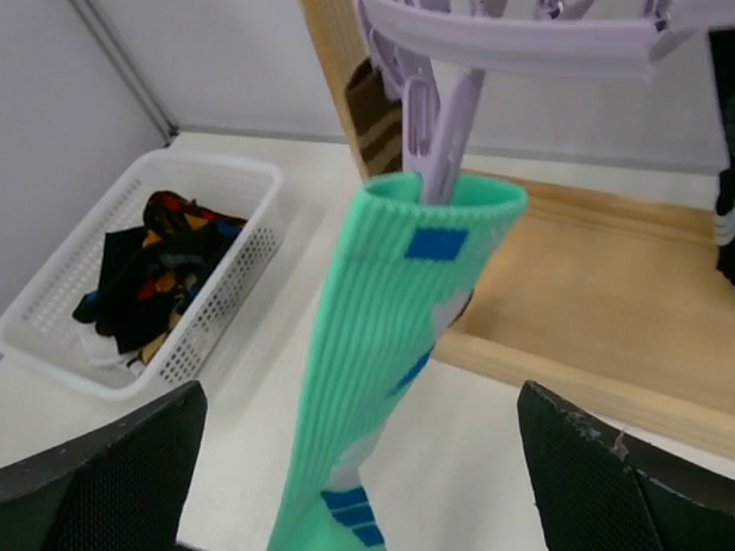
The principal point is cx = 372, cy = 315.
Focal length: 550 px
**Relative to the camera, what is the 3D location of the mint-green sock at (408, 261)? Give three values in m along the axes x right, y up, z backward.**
[0.014, 0.021, -0.213]

